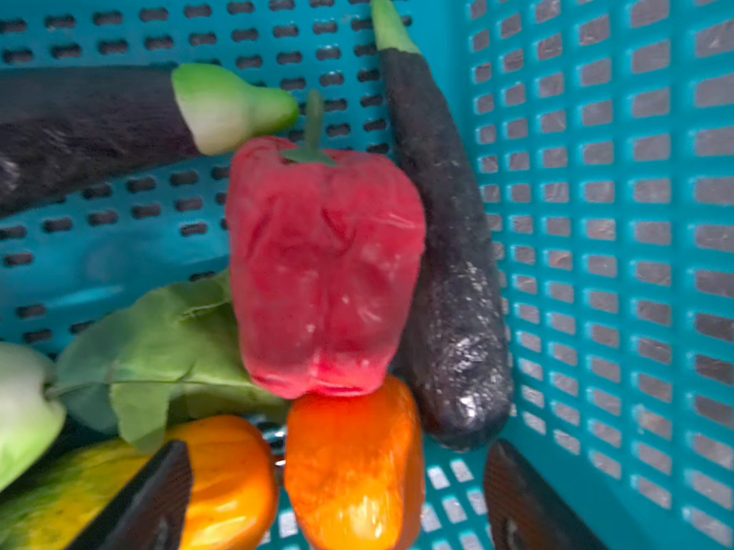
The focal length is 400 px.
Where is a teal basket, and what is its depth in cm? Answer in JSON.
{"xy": [621, 172], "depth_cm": 10.9}
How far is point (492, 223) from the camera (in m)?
0.158
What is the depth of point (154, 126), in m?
0.119
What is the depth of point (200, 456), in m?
0.127
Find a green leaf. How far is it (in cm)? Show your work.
Location: (160, 357)
Opposite edges: (140, 298), (175, 423)
Apparent span = sqrt((175 - 140)^2 + (423 - 298)^2) = 130 px
Physical span ≈ 4.2 cm
Depth = focal length * physical span / apparent span = 400 * 4.2 / 130 = 12.9 cm
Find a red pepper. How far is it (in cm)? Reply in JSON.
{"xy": [322, 266], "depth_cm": 10.3}
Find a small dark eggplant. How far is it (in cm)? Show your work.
Location: (448, 277)
Opposite edges: (413, 52), (462, 450)
Apparent span = sqrt((462 - 413)^2 + (450 - 52)^2) = 401 px
Physical span ≈ 13.6 cm
Depth = focal length * physical span / apparent span = 400 * 13.6 / 401 = 13.6 cm
